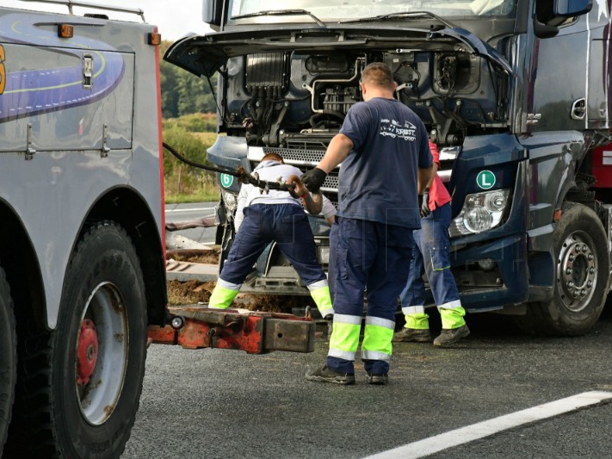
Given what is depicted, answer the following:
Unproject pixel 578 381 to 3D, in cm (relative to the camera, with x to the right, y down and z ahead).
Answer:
(164, 92, 1051)

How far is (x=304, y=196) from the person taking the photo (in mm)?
10370

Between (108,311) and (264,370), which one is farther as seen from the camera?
(264,370)

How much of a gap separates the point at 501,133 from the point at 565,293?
1.61 metres

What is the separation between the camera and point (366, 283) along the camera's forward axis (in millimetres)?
10577

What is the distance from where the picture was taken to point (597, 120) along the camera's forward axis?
13.4 m

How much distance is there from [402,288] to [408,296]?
1.64 meters

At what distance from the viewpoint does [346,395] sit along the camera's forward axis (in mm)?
9863

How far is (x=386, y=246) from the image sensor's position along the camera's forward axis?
10425mm

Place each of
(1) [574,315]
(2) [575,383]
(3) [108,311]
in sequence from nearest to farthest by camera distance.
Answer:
(3) [108,311] < (2) [575,383] < (1) [574,315]

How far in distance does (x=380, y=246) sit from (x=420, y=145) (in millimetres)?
732

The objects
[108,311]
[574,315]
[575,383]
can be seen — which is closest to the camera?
[108,311]

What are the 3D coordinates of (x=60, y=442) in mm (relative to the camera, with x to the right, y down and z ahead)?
(-913, 791, 6486)

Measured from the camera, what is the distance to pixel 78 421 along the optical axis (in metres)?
6.75

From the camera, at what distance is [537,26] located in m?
12.1

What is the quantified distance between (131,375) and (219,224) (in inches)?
222

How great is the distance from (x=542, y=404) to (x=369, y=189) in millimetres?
1707

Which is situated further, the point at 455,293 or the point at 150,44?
the point at 455,293

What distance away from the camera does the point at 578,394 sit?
9.93 meters

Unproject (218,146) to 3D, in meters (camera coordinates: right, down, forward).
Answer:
(-0.66, -0.62, 13.04)

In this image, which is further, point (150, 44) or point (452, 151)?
point (452, 151)

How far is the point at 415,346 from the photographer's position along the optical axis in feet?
40.5

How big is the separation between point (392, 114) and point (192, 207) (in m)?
26.9
